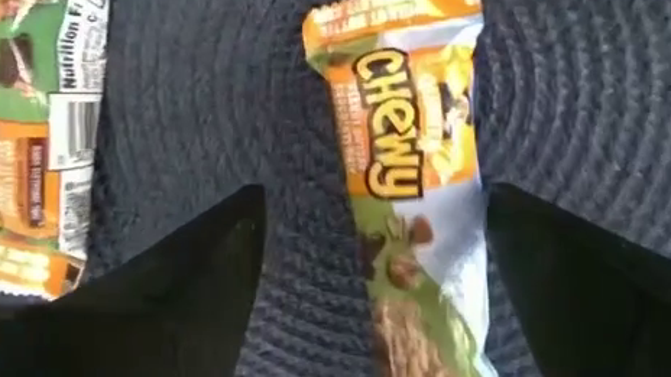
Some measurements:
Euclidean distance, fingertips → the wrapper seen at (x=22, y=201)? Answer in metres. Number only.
0.094
